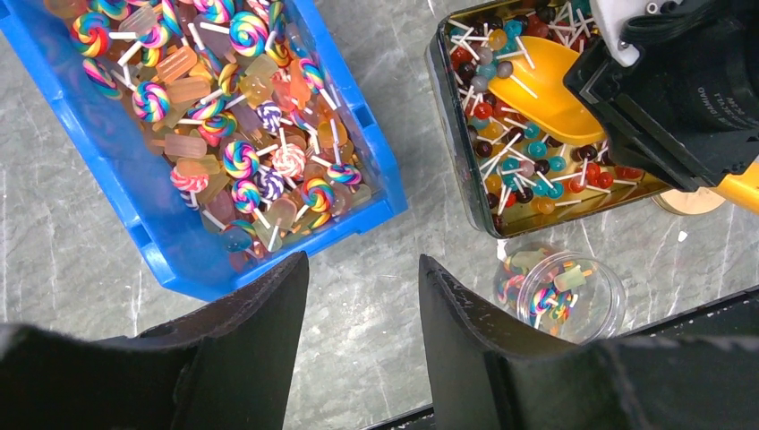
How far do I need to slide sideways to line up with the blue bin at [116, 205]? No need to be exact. 14 cm to the left
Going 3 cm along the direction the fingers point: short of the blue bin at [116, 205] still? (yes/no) yes
